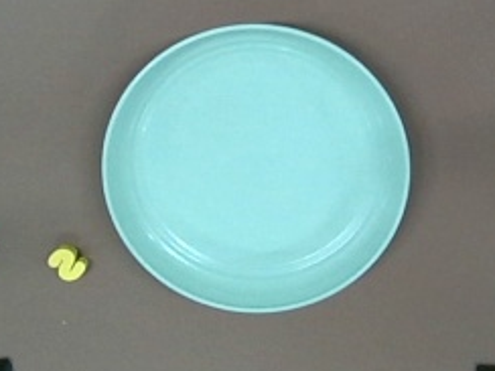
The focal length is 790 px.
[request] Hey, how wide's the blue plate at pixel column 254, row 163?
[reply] 19.8 centimetres
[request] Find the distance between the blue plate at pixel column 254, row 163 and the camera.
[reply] 52.8 centimetres
